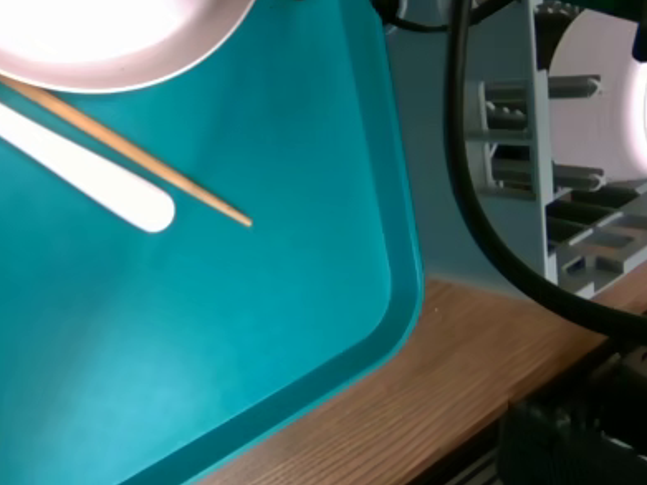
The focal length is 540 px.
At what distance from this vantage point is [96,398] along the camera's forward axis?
267 millimetres

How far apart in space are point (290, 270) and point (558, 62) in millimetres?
206

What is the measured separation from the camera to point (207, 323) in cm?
29.7

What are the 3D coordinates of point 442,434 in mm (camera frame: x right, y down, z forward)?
(92, 152, 446)

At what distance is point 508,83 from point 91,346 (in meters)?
0.244

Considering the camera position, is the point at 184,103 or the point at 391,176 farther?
the point at 391,176

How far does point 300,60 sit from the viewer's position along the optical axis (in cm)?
29.8

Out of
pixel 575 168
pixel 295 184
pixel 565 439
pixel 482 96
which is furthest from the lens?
pixel 575 168

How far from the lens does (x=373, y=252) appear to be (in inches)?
14.18

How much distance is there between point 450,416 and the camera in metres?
0.447

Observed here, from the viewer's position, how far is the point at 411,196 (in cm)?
35.0

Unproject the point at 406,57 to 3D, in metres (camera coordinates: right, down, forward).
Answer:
(0.046, -0.104, 0.309)

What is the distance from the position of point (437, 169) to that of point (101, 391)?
22.5 centimetres

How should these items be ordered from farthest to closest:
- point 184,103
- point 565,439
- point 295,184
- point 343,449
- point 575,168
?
point 343,449 > point 575,168 > point 295,184 > point 184,103 > point 565,439

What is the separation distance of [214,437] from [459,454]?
0.233 metres

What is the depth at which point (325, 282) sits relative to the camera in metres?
0.341

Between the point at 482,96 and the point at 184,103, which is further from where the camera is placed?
the point at 482,96

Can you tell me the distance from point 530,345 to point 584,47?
25.4 centimetres

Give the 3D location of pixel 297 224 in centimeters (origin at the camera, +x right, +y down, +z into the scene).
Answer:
(-1.6, -1.1, 31.9)

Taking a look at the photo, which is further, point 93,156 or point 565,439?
point 93,156

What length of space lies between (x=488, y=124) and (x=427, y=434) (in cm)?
25.3

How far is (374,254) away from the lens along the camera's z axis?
36.2 cm

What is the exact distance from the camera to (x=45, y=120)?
224 mm
